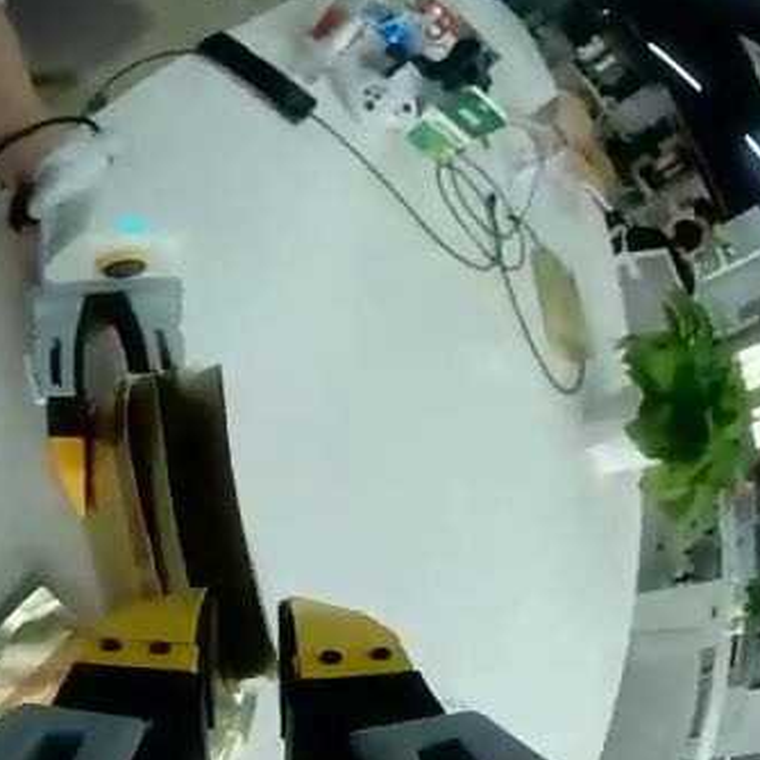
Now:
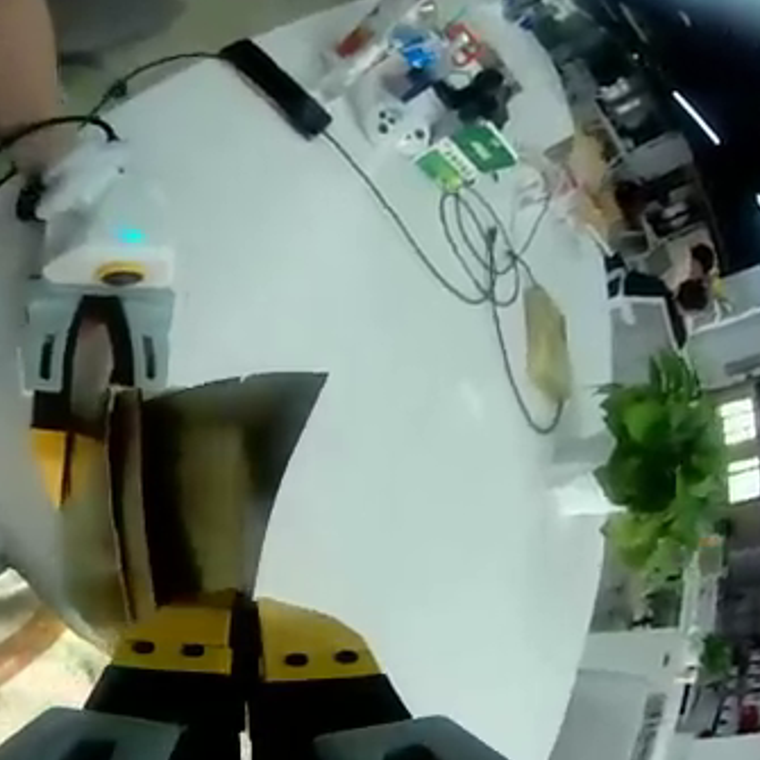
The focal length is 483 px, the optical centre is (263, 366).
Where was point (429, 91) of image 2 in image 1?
[410, 66]
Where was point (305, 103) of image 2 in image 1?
[288, 88]
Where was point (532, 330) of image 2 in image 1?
[543, 291]
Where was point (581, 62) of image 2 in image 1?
[554, 25]
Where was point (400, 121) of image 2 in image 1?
[385, 97]
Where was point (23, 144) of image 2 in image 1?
[6, 153]
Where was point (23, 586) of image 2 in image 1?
[56, 604]
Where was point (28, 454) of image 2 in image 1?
[49, 467]
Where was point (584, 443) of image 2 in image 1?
[611, 400]
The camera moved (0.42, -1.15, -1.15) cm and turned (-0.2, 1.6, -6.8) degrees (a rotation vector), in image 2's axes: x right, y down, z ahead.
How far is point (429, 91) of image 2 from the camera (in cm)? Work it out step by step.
In image 1: (410, 66)
Lens distortion: too large to triangulate
Depth by eye ≈ 82.1 cm
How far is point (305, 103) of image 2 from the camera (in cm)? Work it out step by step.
In image 1: (288, 88)
Lens distortion: too large to triangulate
Depth by eye ≈ 54.3 cm
